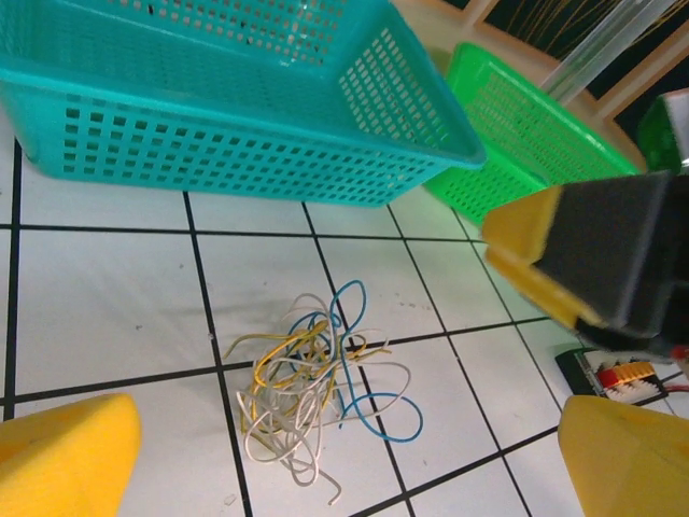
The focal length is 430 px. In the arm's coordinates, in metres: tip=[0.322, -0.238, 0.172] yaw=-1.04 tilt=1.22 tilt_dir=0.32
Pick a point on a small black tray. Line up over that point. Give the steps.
Small black tray: pixel (619, 372)
Where the gripper would land: below the image
Gap right in the image ≈ 0.387 m
Gap up in the image ≈ 0.154 m
Image right, in the arm's axes = (cos(yaw), sin(yaw)) = (cos(-1.04), sin(-1.04)) = (0.506, -0.862)
Image up, in the arm's axes = (-sin(yaw), cos(yaw)) = (0.862, 0.506)
Move = gap right × image right + gap up × image up = 0.387 × (0.506, -0.862) + 0.154 × (0.862, 0.506) = (0.329, -0.256) m
New position = tip + move = (0.322, -0.238) + (0.329, -0.256) = (0.651, -0.494) m
Length of the move = √(0.329² + (-0.256)²) = 0.417 m
Lined up already (within 0.02 m)? 0.417 ≥ 0.02, so no
